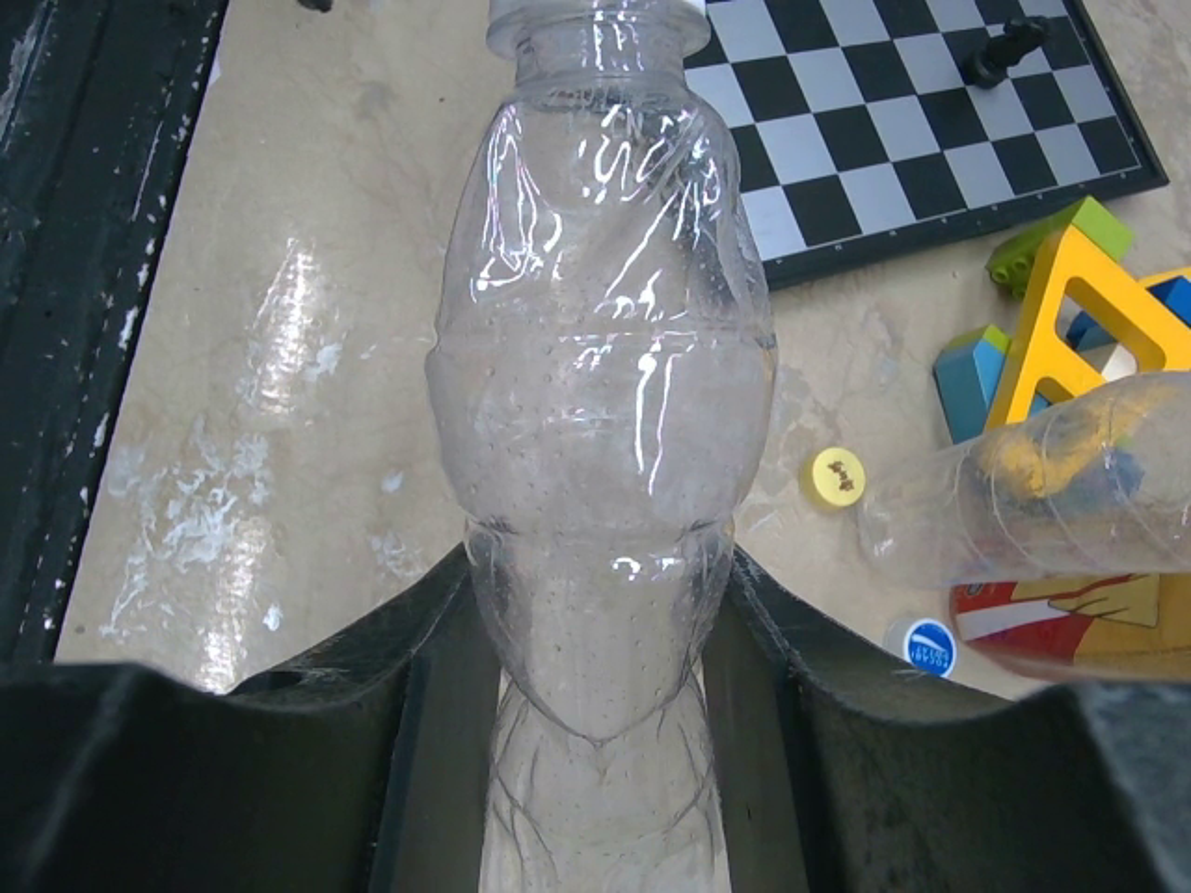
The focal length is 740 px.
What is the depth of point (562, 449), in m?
0.091
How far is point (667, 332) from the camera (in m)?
0.092
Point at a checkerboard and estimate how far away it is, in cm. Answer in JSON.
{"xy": [875, 159], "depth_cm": 38.5}
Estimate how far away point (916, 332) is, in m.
0.394
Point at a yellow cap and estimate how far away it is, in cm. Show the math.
Location: (832, 475)
Opposite edges: (813, 457), (856, 501)
Size in the image = √((856 - 813)² + (501 - 457)²) = 62 px
Real size ≈ 2.9 cm
Depth = focal length × real size / size in the image = 740 × 2.9 / 62 = 34.6 cm
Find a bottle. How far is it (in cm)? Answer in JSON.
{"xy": [602, 361], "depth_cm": 9.1}
